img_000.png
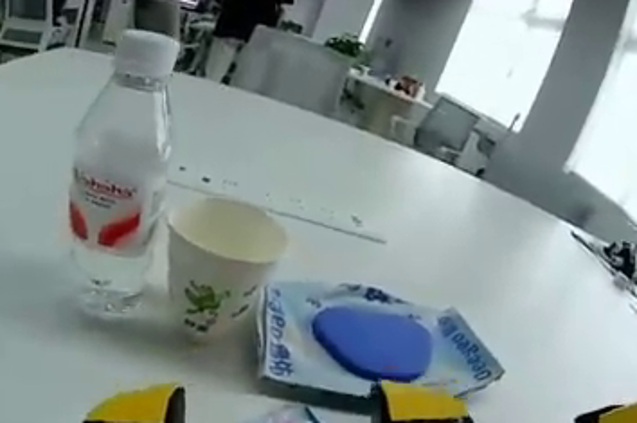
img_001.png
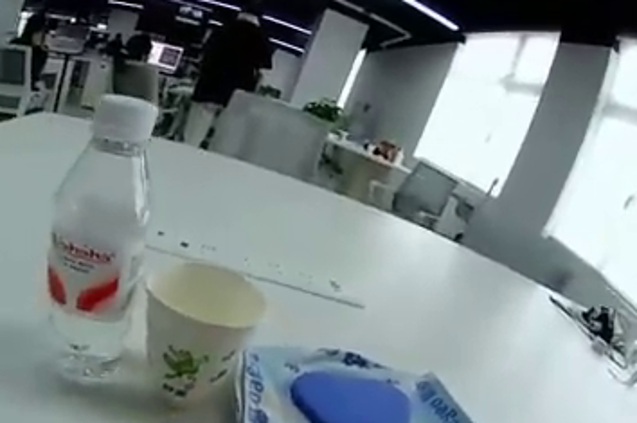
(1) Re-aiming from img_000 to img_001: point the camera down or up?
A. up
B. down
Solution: A
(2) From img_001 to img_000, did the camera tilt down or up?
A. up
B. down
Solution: B
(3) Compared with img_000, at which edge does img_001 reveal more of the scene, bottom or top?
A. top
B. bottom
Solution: A
